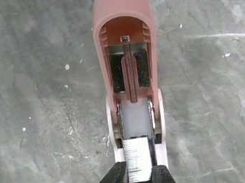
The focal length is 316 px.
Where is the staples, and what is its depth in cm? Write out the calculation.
Pixel: (138, 158)
Opposite edges: (134, 139), (142, 182)
Apparent span = √((142 - 134)² + (182 - 139)²) = 44 px
Actual span ≈ 2.1 cm
Depth = focal length × actual span / apparent span = 316 × 2.1 / 44 = 15.1 cm
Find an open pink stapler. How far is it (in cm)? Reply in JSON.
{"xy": [125, 32], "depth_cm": 11.9}
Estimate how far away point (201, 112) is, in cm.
17.0
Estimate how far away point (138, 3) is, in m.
0.108
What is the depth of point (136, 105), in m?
0.152
